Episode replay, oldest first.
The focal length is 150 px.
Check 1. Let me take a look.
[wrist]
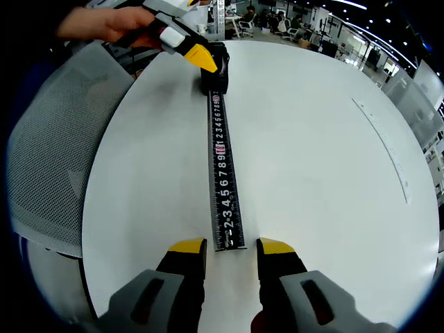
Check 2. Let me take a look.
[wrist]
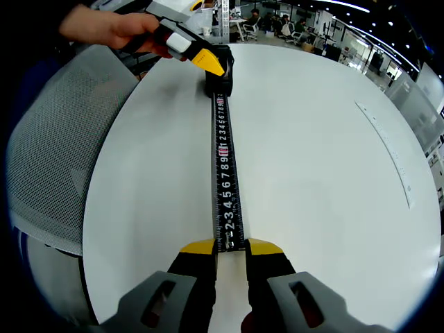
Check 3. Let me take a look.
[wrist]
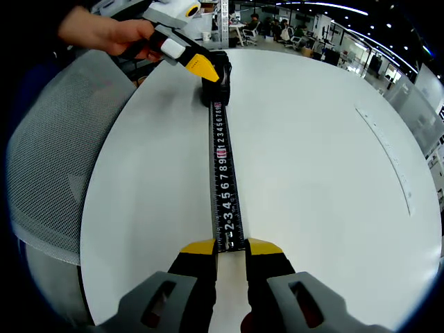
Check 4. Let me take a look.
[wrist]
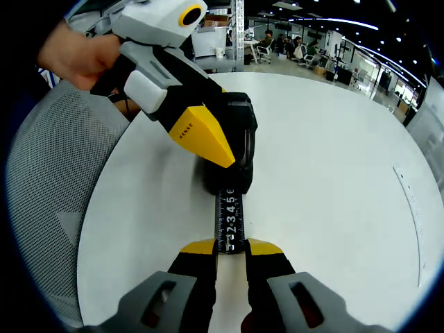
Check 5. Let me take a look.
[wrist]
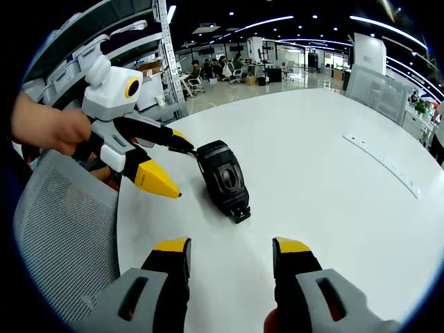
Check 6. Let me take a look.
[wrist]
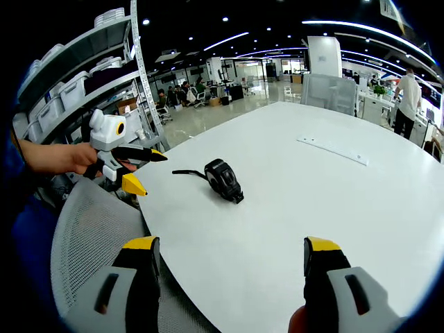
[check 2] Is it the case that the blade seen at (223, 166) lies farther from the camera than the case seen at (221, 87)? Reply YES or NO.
NO
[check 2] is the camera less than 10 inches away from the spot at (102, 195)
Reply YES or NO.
YES
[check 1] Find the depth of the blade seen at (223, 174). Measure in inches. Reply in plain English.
Along the camera's viewing axis, the blade seen at (223, 174) is 5.8 inches out.
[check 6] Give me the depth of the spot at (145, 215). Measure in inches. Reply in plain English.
The spot at (145, 215) appears at a camera distance of 13.8 inches.
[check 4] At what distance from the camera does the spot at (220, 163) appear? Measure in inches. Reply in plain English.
The depth of the spot at (220, 163) is 4.3 inches.
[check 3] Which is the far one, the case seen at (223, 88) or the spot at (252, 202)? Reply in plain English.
Looking at the case seen at (223, 88) and the spot at (252, 202), the one further back is the case seen at (223, 88).
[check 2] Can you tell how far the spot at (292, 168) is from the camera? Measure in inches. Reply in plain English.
Measured from the camera, the spot at (292, 168) is 6.4 inches away.
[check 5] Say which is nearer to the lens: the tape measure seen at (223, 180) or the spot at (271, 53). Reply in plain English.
When the tape measure seen at (223, 180) and the spot at (271, 53) are compared by distance to the camera, the closer is the tape measure seen at (223, 180).
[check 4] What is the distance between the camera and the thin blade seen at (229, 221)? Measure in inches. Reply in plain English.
Seen from the camera, the thin blade seen at (229, 221) lies at a depth of 4.7 inches.
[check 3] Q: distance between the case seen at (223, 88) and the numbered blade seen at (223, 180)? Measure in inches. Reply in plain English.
The straight-line distance between the case seen at (223, 88) and the numbered blade seen at (223, 180) is 5.7 inches.
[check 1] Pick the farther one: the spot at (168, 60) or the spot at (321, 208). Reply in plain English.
Depth comparison of the spot at (168, 60) and the spot at (321, 208): the farther is the spot at (168, 60).
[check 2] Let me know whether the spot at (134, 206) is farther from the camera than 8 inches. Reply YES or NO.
NO
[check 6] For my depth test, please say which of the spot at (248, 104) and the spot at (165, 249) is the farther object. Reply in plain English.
Of the pair the spot at (248, 104) and the spot at (165, 249), the one farther out is the spot at (248, 104).
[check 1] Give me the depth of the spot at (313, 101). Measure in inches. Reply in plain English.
Along the camera's viewing axis, the spot at (313, 101) is 8.9 inches out.
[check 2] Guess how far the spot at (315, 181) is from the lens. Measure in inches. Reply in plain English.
The distance from the camera to the spot at (315, 181) is 6.1 inches.
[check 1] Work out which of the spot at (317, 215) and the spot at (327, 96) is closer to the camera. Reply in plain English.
Comparing the spot at (317, 215) with the spot at (327, 96), the nearer to the camera is the spot at (317, 215).
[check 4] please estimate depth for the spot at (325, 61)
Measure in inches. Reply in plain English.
In camera coordinates, the spot at (325, 61) has a depth of 111.8 inches.
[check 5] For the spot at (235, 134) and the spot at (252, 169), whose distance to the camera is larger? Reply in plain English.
Between the spot at (235, 134) and the spot at (252, 169), the more distant from the lens is the spot at (235, 134).
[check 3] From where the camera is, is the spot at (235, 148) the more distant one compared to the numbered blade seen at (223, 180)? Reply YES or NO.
YES
